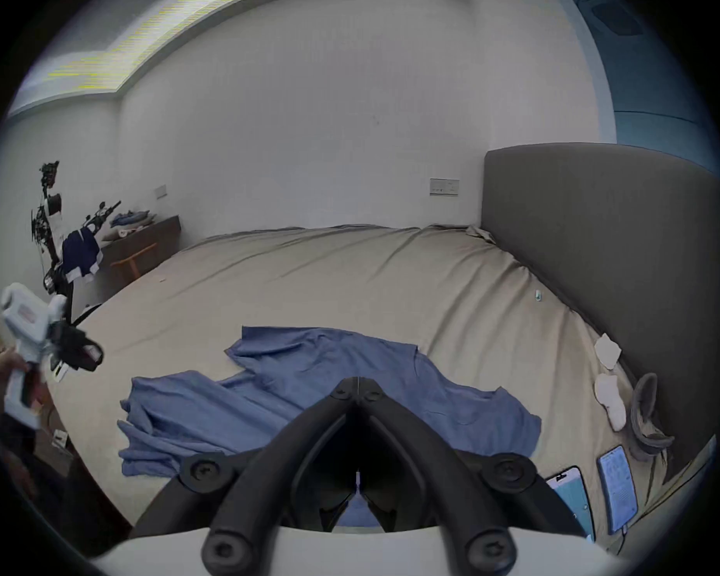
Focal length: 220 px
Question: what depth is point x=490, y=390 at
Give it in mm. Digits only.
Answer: 308

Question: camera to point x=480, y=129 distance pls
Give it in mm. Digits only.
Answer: 963

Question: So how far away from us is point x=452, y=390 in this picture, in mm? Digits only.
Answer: 321

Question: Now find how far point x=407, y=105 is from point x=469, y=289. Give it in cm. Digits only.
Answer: 110.2

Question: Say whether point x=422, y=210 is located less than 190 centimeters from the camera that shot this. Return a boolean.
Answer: True

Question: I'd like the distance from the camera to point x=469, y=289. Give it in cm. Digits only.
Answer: 59.6

